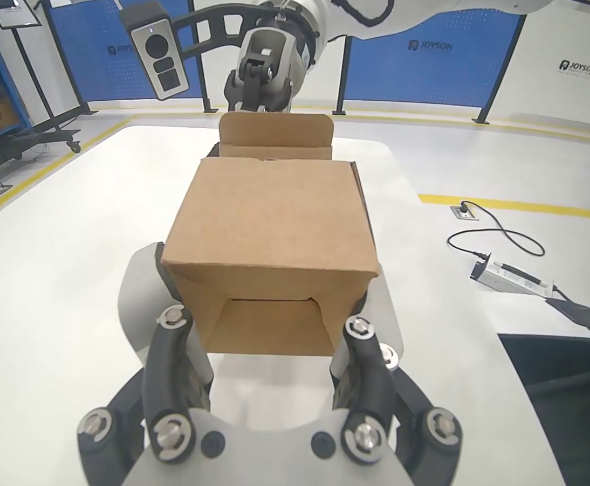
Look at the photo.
range to the carton located at [275, 217]:
0.11 m
pixel [156, 266] distance from lens:
0.09 m
pixel [64, 44] z-depth:
2.45 m
